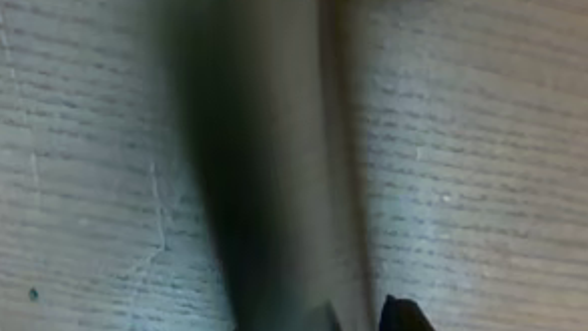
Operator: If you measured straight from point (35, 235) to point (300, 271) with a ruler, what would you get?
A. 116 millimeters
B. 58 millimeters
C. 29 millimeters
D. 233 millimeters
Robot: B. 58 millimeters
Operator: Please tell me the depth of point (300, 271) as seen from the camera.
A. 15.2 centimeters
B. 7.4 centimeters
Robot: A. 15.2 centimeters
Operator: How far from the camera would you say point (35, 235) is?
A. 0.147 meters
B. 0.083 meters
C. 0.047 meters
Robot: A. 0.147 meters
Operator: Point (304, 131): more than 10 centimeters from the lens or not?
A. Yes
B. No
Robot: A. Yes
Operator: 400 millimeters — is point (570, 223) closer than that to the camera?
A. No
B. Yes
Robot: B. Yes
